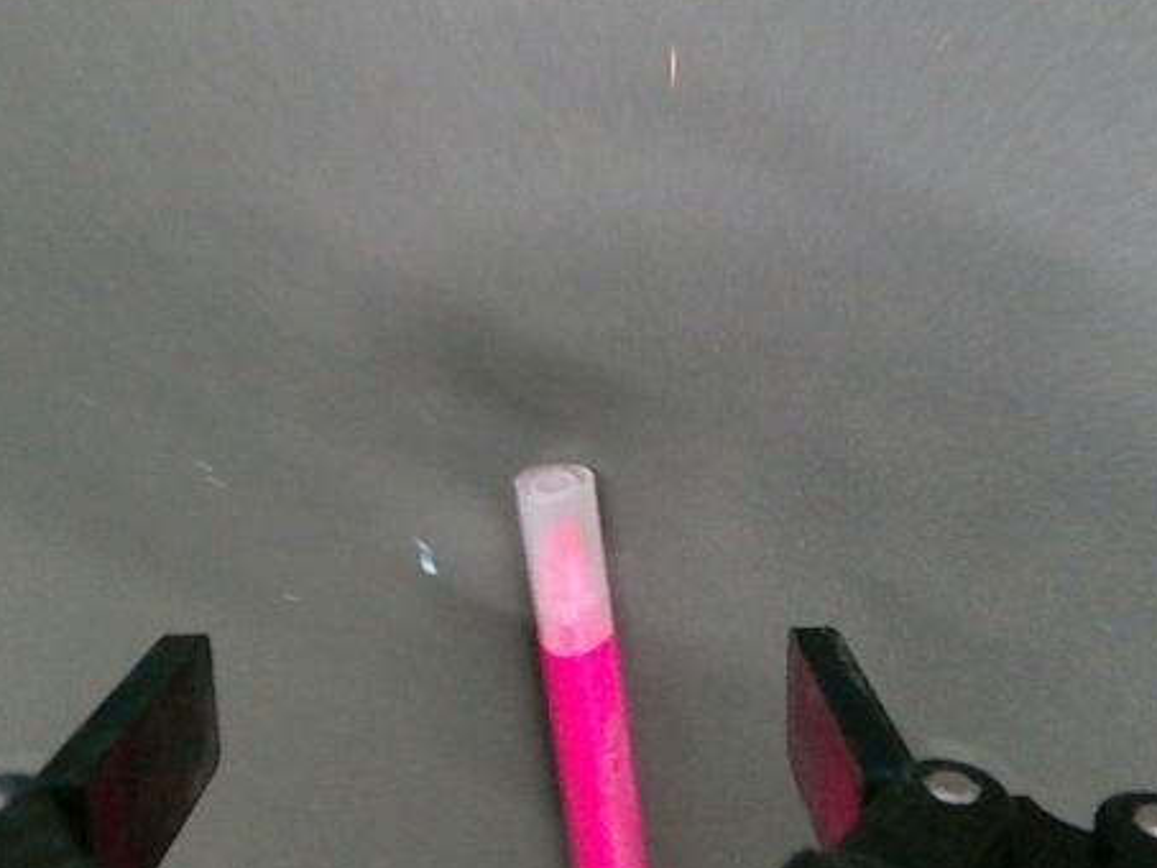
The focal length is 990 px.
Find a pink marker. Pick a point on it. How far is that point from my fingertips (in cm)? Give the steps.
Where the fingertips would meet: pixel (505, 696), depth ≈ 16.4 cm
Pink marker: pixel (586, 708), depth ≈ 20.2 cm
Forward = object depth - fingertip depth = 20.2 - 16.4 = 3.8 cm
Right of the fingertips ≈ 1.4 cm
Down from the fingertips ≈ 1.7 cm
Total distance = √(forward² + right² + down²) = √(3.8² + 1.4² + 1.7²) = 4.4 cm
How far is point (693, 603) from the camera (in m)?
0.204
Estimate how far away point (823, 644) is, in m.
0.141
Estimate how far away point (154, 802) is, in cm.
12.9
